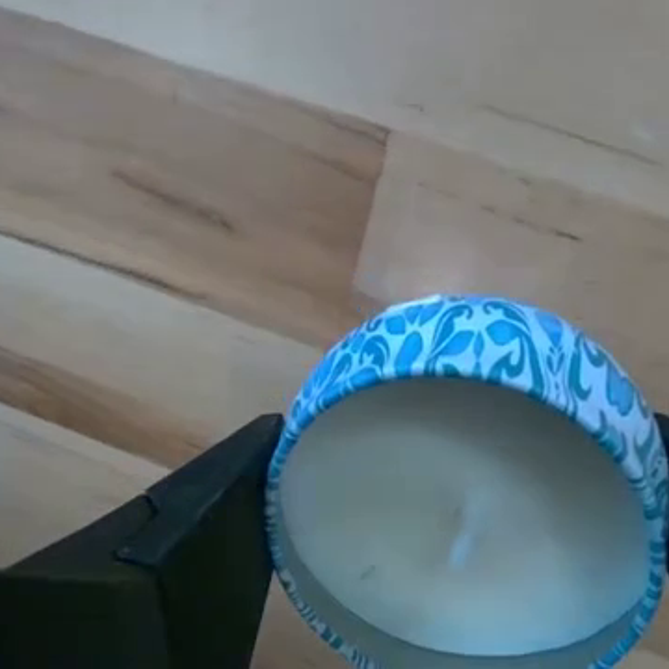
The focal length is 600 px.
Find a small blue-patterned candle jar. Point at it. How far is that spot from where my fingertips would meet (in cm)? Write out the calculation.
Where the fingertips would meet: pixel (474, 436), depth ≈ 10.9 cm
Small blue-patterned candle jar: pixel (469, 510), depth ≈ 9.2 cm
Ahead = object depth - fingertip depth = 9.2 - 10.9 = -1.7 cm
Right of the fingertips ≈ -0.2 cm
Down from the fingertips ≈ 0.8 cm
Straight-line distance = √(ahead² + right² + down²) = √((-1.7)² + (-0.2)² + 0.8²) = 1.9 cm
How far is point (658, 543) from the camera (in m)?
0.08
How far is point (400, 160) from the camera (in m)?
0.09
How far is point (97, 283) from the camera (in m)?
0.10
